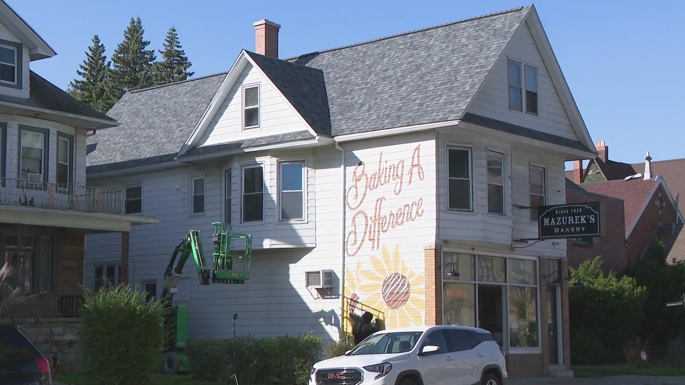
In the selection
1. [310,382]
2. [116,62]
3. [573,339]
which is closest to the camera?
[310,382]

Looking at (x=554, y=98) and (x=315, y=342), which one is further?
(x=554, y=98)

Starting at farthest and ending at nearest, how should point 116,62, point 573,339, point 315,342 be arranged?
point 116,62
point 573,339
point 315,342

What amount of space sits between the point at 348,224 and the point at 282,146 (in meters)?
2.93

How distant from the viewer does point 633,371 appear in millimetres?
28362

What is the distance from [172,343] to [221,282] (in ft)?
8.18

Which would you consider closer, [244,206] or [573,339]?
[244,206]

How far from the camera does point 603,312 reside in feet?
103

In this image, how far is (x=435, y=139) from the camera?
23398mm

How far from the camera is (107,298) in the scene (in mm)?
16441

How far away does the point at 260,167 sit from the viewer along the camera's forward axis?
86.3 feet

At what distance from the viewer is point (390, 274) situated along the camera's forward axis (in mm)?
23981

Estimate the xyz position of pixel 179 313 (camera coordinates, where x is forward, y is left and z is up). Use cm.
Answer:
(2591, 476, -353)

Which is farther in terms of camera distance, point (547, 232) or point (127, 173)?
point (127, 173)

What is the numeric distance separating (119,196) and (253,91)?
5765 millimetres

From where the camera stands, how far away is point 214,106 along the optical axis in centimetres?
2712

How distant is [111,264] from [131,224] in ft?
15.6

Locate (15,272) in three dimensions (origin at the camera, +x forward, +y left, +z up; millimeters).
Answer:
(24906, 9174, -2228)

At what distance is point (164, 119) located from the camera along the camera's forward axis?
32.2 m

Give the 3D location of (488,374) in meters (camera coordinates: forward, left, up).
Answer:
(17.44, -2.85, -3.55)

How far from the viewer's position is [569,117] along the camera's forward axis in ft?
90.4

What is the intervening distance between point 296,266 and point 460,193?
5348 mm

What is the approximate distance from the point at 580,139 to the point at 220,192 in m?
11.3
